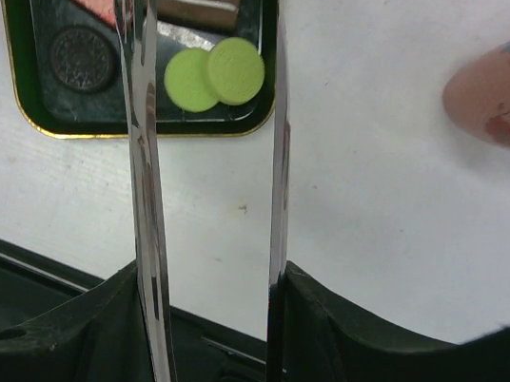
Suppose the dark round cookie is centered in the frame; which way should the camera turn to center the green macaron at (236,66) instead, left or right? right
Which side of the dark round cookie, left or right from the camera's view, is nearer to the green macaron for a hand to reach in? right
